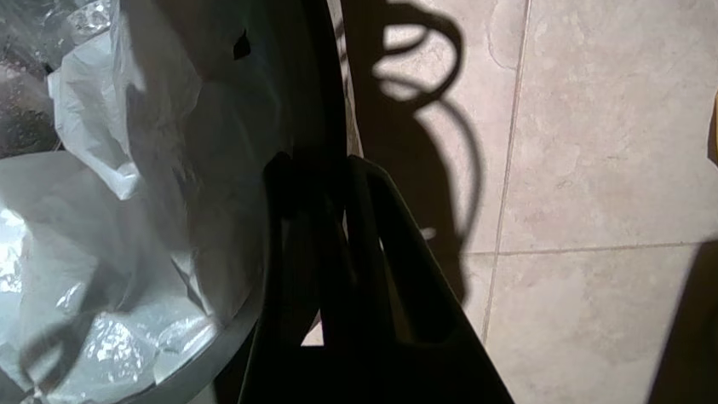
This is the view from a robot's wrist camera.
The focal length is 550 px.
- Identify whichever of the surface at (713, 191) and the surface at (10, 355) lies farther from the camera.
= surface at (713, 191)
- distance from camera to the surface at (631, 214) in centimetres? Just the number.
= 48.9
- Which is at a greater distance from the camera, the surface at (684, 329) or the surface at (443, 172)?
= surface at (684, 329)
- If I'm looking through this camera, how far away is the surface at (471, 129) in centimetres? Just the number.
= 43.5
